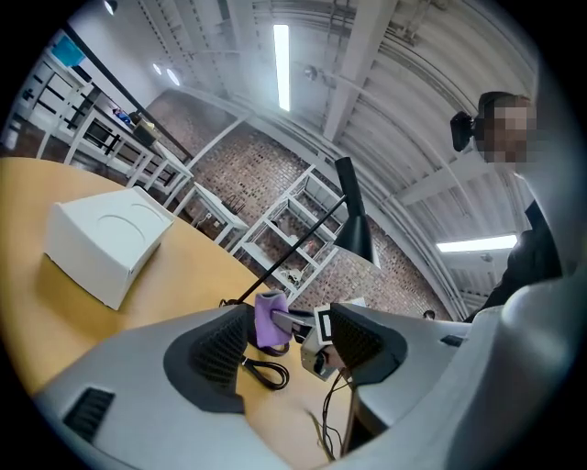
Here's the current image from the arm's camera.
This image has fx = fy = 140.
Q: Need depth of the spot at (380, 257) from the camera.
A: around 7.3 feet
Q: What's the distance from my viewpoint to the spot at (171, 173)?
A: around 7.0 feet
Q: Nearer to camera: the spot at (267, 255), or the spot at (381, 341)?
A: the spot at (381, 341)
